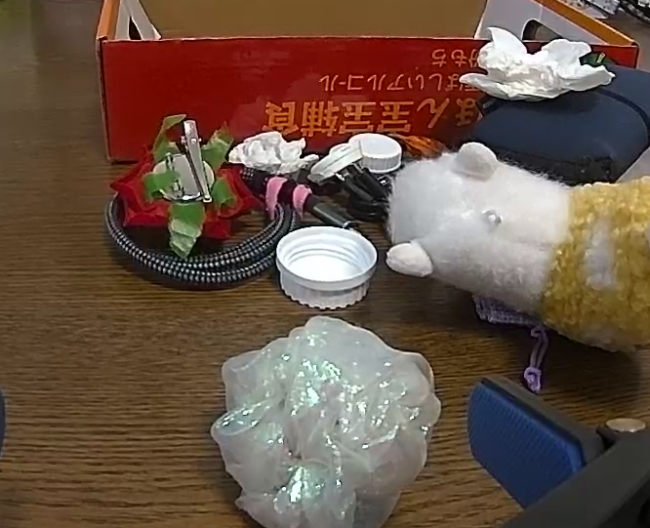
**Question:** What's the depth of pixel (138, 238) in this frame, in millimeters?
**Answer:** Around 315 mm.

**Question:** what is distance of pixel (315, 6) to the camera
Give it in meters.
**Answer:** Somewhere near 0.594 m.

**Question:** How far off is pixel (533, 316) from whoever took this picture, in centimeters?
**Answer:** Somewhere near 26.1 cm.

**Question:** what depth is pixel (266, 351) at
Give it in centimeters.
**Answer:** Depth: 19.7 cm.

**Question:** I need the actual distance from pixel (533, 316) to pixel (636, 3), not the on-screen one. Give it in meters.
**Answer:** That's roughly 0.757 m.

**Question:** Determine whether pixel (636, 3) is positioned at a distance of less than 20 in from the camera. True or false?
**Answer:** false

